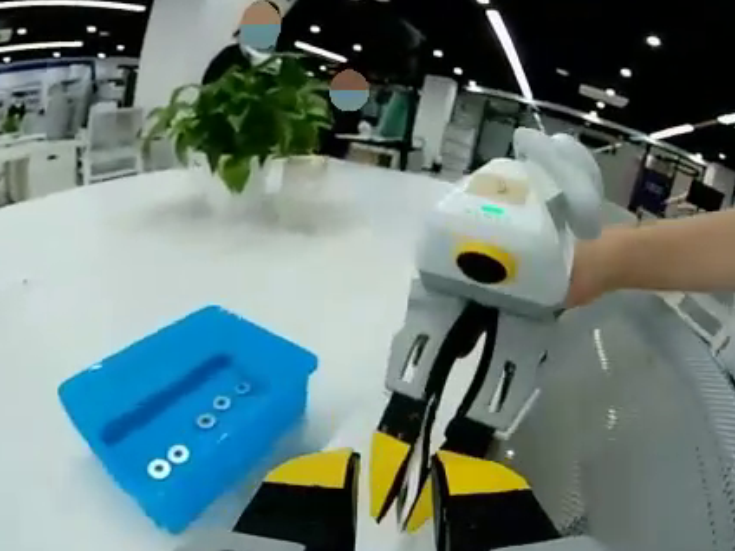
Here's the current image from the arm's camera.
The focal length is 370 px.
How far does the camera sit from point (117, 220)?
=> 60.1 cm
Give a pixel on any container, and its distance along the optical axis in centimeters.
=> (191, 404), 25.8 cm
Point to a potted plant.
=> (243, 118)
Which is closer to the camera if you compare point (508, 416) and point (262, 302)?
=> Point (508, 416)
